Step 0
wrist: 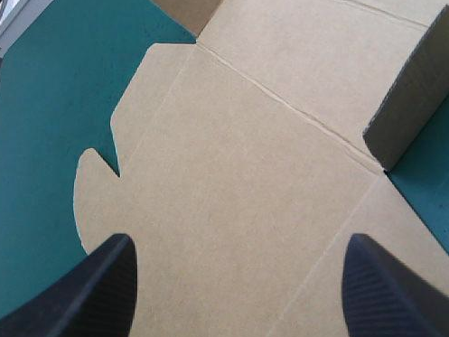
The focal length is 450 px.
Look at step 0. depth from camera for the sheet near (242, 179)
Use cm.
39.9 centimetres
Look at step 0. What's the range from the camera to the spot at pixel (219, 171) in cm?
42.0 centimetres
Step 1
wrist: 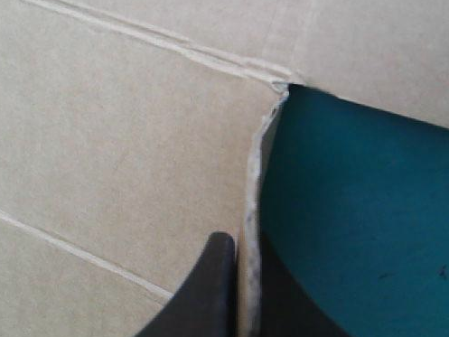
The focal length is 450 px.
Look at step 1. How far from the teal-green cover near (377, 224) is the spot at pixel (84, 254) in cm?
13.4 centimetres
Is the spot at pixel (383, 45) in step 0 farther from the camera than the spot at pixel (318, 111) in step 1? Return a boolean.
true
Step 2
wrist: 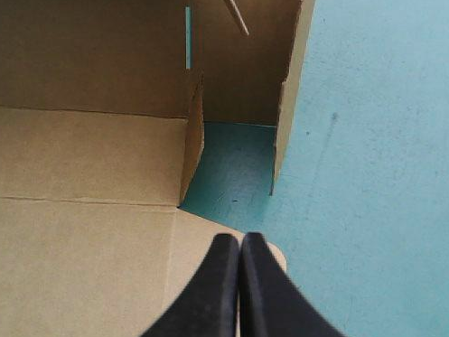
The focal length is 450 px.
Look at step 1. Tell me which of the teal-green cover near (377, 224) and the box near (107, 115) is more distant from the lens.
the box
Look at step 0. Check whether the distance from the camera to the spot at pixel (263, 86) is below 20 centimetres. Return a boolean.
false
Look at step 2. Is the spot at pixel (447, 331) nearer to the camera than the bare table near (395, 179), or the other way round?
the spot at pixel (447, 331)
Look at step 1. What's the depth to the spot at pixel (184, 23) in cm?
15.4 centimetres
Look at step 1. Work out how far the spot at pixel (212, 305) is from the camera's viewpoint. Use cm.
8.4 centimetres
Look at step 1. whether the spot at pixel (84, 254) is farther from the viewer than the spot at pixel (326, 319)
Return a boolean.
true
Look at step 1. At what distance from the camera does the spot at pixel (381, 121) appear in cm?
14.3 centimetres
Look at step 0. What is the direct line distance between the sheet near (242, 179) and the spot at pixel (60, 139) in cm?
38.0 centimetres
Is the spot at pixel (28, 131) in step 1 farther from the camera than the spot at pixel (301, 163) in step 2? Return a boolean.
false
